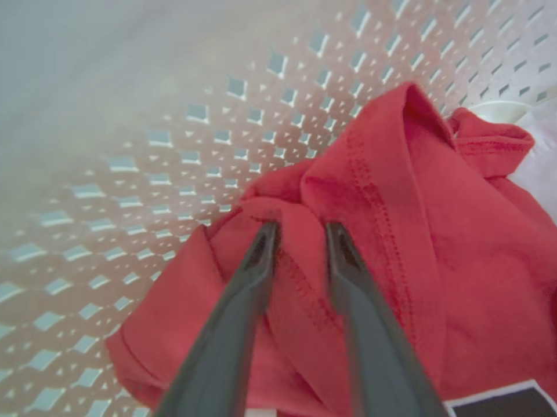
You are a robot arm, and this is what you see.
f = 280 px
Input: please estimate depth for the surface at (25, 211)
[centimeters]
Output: 8.1 cm
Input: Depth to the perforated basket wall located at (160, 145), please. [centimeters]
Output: 9.5 cm
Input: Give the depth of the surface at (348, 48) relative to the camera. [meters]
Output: 0.097 m
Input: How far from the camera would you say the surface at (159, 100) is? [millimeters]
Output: 80 mm
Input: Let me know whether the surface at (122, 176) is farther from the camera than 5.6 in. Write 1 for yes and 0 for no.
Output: 0
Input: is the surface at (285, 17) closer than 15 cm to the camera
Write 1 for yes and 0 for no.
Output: 1
